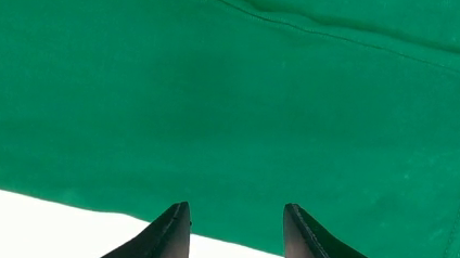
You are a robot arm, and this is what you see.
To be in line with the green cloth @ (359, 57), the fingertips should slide 5.3 cm to the right.
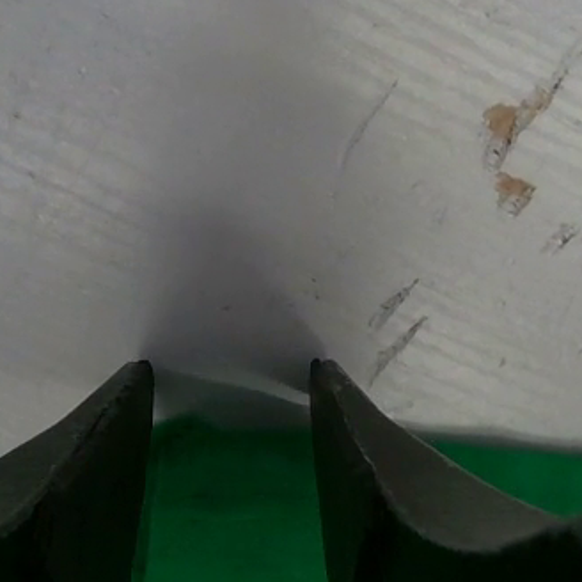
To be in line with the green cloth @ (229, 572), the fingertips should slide 0.2 cm to the left.
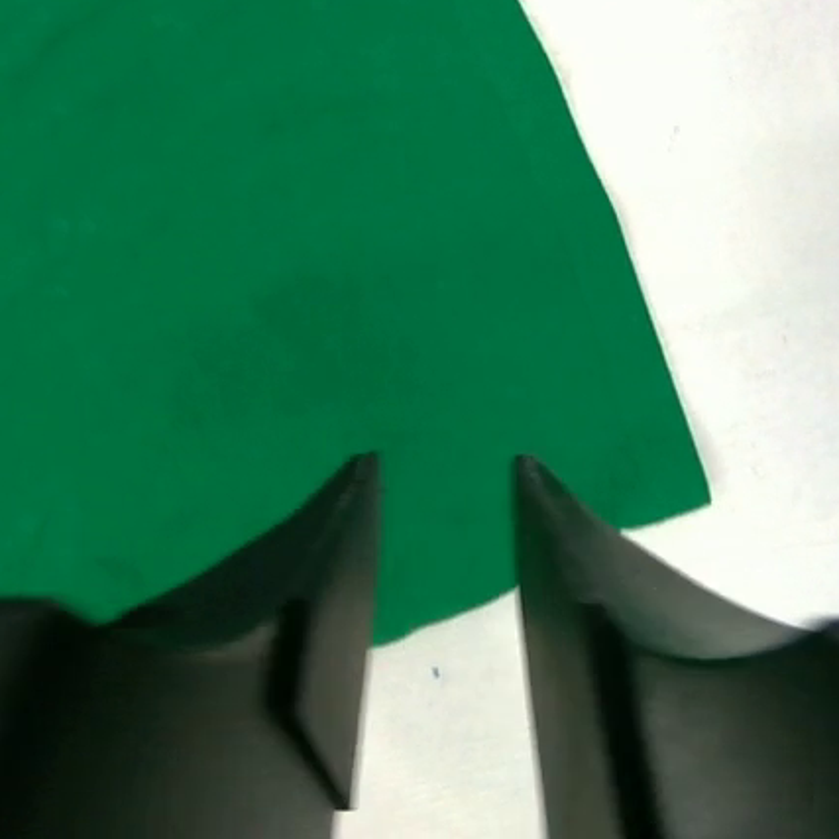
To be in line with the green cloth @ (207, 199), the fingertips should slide 7.8 cm to the left.
